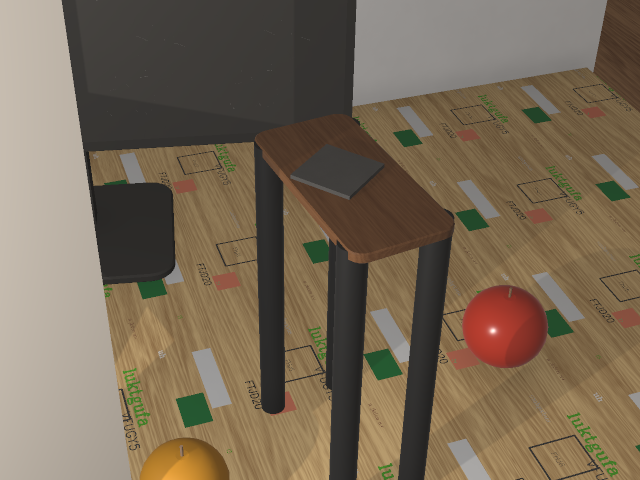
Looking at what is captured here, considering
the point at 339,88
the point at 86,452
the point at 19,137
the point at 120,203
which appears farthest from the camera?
the point at 120,203

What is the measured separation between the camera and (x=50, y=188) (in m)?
0.582

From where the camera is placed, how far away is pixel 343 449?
769 millimetres

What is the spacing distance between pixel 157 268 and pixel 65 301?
43.0 cm

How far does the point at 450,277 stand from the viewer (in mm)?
1071

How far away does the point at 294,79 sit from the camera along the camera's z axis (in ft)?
3.377

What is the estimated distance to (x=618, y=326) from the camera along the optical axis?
1.015 m

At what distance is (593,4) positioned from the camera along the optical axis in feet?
4.534

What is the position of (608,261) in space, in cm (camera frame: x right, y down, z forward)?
(30.5, 2.3, 109.6)

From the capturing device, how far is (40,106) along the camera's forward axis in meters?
0.551

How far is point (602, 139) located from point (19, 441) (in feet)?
2.838

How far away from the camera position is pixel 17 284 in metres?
0.603

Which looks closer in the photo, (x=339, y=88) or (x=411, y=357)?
(x=411, y=357)

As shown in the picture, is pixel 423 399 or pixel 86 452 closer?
pixel 86 452

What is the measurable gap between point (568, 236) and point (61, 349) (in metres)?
0.651

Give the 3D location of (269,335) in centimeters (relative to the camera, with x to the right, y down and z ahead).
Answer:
(-4.2, 7.9, 85.9)

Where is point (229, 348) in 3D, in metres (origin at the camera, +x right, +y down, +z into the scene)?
(-0.086, 0.103, 0.982)

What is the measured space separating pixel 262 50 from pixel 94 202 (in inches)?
10.16

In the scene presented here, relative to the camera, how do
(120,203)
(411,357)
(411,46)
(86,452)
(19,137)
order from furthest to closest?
(411,46) > (120,203) > (411,357) > (86,452) > (19,137)

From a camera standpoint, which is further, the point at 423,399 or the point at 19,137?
the point at 423,399

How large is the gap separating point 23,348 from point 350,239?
213 mm

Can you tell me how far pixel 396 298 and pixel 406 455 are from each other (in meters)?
0.250

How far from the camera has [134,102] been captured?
102.1 cm
